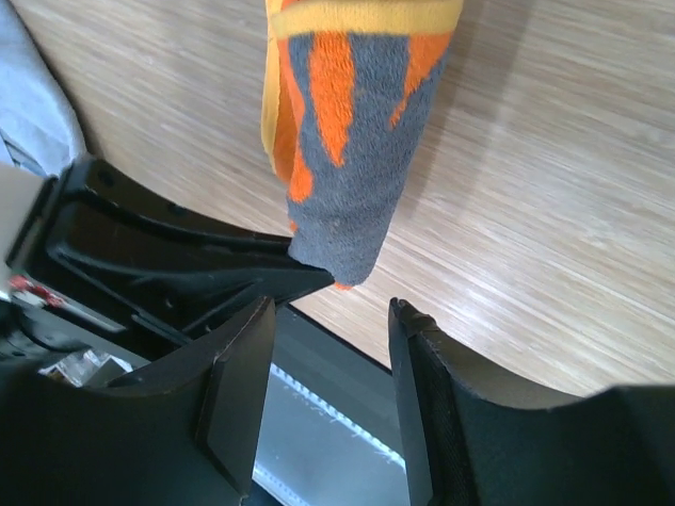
distance camera pixel 189,272
Measure in mm. A rough figure will do.
Answer: 184 millimeters
distance camera pixel 23,217
Measure in mm. A rough figure will do.
Answer: 165 millimeters
distance camera pixel 277,356
Measure in mm. A rough figure will do.
Answer: 440 millimeters
distance camera pixel 317,63
Measure in mm. A rough figure will do.
Answer: 132 millimeters
